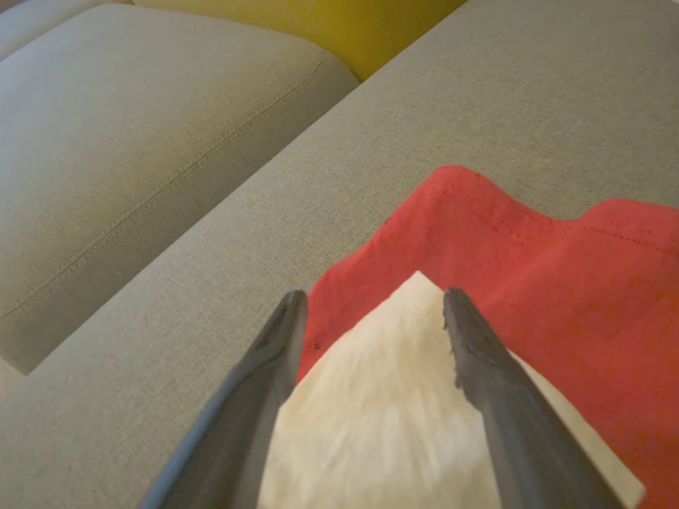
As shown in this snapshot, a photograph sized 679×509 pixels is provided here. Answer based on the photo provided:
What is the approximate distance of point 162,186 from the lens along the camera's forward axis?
0.407m

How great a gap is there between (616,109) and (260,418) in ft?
0.849

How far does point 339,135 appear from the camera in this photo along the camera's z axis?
0.280 meters

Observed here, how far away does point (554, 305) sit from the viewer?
13.5cm

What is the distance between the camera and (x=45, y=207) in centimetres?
41.0

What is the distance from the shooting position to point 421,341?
0.144 m

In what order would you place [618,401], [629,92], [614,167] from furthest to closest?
[629,92], [614,167], [618,401]

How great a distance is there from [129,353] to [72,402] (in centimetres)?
4.3

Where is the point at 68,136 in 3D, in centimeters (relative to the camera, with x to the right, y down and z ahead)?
(-36.5, -15.9, 49.5)

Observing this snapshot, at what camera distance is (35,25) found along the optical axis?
1.195 meters

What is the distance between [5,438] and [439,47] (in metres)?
0.437

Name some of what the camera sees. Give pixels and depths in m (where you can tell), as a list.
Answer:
- yellow cushion (358, 28): 0.476 m
- grey back cushion (97, 141): 0.458 m
- white folded-over sleeve (379, 395)
- red cloth (627, 296): 0.128 m

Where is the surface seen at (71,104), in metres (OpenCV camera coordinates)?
(-0.415, -0.232, 0.567)

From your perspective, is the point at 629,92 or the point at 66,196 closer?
the point at 629,92

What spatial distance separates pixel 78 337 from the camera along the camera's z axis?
251 mm

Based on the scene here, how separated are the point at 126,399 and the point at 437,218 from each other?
197 millimetres

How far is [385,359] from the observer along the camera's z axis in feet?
0.479

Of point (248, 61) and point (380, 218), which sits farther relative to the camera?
point (248, 61)
